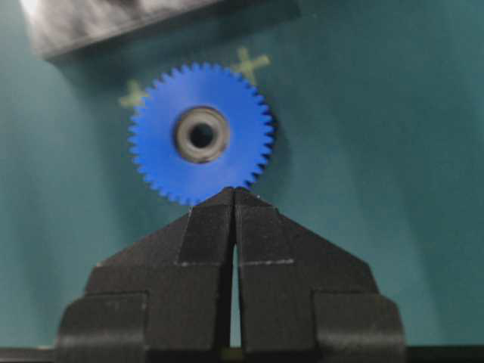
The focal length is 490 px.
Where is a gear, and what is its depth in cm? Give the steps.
Pixel: (159, 144)
Edge pixels: (131, 153), (269, 109)
Span in pixels = √((269 − 131)² + (153 − 109)²) = 145 px
Real span ≈ 8.6 cm
Depth = focal length × real span ÷ span in pixels = 490 × 8.6 ÷ 145 = 29.1 cm
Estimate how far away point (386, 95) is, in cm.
29.5
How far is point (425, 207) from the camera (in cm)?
29.2
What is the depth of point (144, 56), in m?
0.31
